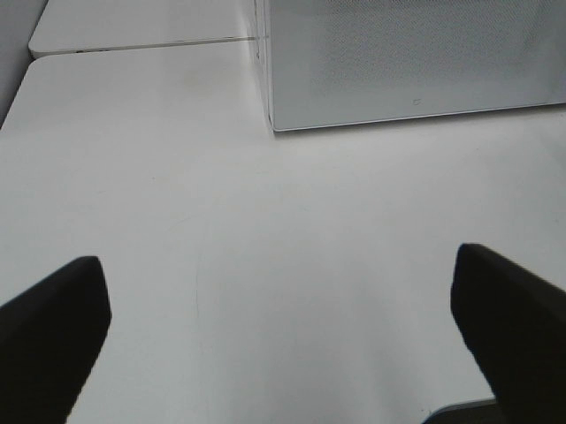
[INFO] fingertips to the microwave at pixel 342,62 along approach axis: 38.5 cm
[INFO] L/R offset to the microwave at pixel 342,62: right by 7.1 cm
